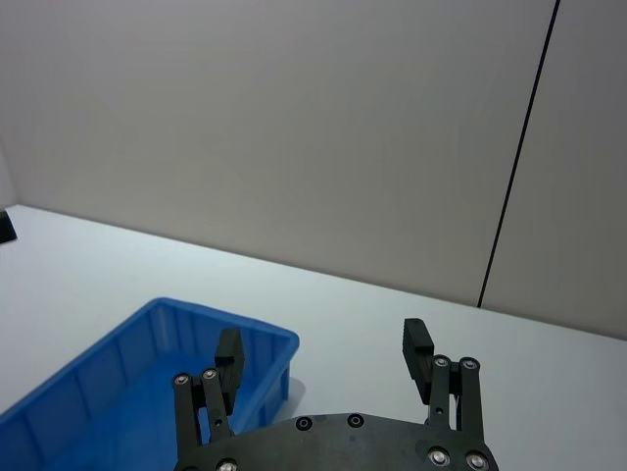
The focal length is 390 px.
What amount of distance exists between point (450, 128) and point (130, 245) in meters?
0.57

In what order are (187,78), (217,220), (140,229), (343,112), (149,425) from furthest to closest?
(140,229) → (217,220) → (187,78) → (343,112) → (149,425)

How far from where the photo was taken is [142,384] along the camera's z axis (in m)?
0.40

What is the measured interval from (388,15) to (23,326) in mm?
603

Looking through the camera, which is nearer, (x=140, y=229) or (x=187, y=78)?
(x=187, y=78)

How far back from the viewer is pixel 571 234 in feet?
1.58

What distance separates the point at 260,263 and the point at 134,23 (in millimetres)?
425

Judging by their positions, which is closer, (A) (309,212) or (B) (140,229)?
(A) (309,212)

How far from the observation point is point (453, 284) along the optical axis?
570 mm

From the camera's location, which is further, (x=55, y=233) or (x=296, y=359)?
(x=55, y=233)

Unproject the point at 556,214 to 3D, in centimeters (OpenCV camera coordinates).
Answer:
(30.7, -2.7, 47.9)

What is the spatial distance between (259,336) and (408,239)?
278 mm

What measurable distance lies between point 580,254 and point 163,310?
51.4cm

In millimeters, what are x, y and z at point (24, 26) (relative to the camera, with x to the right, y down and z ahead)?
(-503, -368, 672)

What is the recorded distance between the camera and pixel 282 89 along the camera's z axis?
1.806 feet

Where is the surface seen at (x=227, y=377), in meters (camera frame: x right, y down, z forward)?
(-0.032, 0.053, 0.145)

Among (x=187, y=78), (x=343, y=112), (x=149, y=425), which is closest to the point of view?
(x=149, y=425)

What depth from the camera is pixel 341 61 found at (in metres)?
0.51

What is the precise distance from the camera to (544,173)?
46.8 centimetres

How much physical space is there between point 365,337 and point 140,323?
0.27 meters

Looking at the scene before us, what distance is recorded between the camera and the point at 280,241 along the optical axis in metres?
0.66

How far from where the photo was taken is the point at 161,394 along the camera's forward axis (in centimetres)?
39.4

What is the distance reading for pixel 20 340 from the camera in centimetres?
46.6
